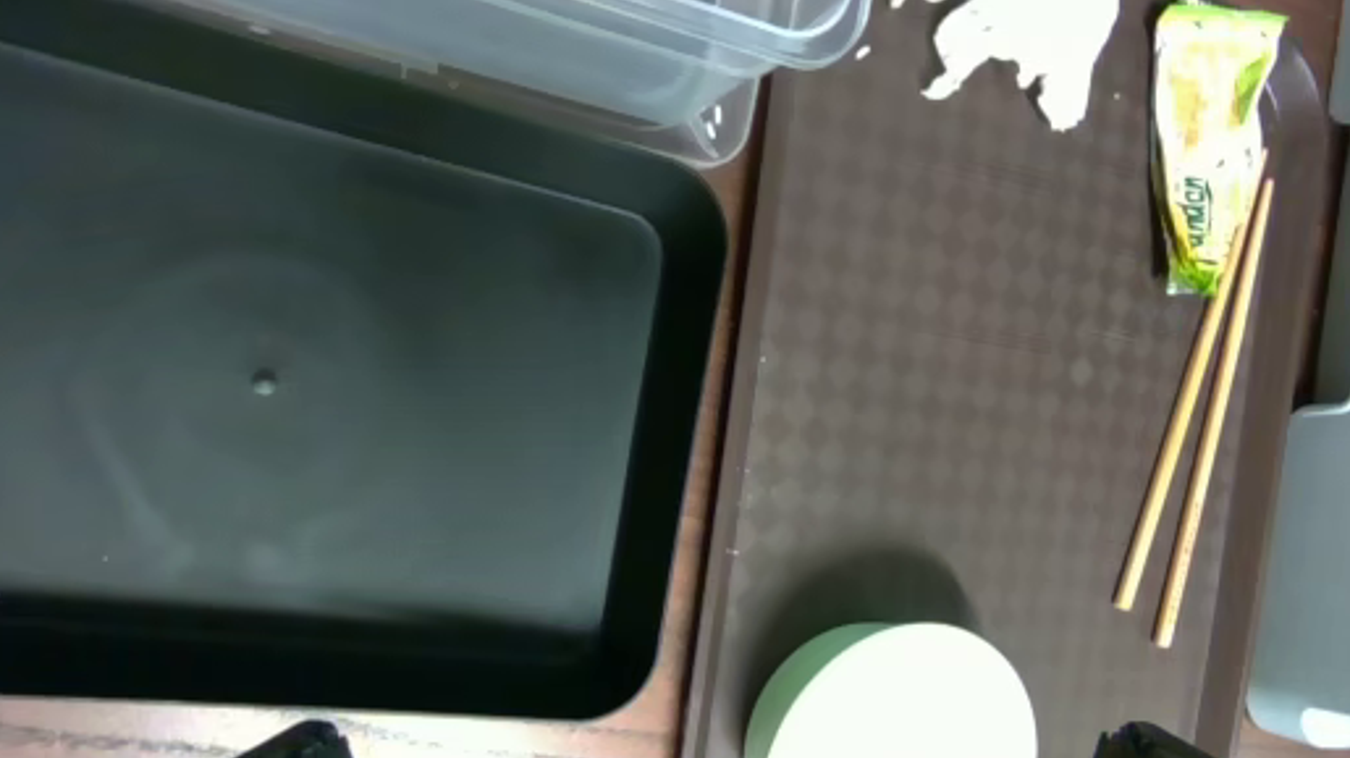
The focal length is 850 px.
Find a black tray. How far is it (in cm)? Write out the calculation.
Position in the image: (300, 305)
Edges: (276, 702), (304, 57)
Size in the image = √((304 - 276)² + (702 - 57)²) = 646 px
Physical size ≈ 19.3 cm
Distance = focal length · physical size / size in the image = 850 · 19.3 / 646 = 25.4 cm
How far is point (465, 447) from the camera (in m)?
0.29
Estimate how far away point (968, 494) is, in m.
0.37
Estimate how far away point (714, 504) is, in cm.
33.0
